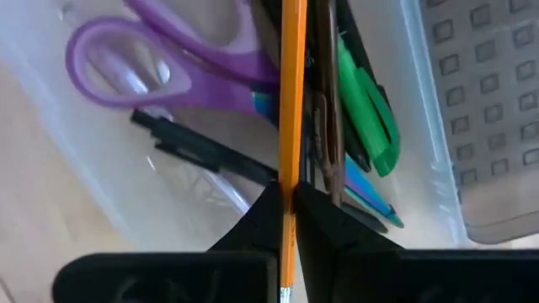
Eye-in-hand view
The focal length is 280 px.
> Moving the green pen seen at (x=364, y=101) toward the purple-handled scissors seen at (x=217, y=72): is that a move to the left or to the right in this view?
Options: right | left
left
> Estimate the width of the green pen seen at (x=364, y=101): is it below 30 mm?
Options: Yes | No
Yes
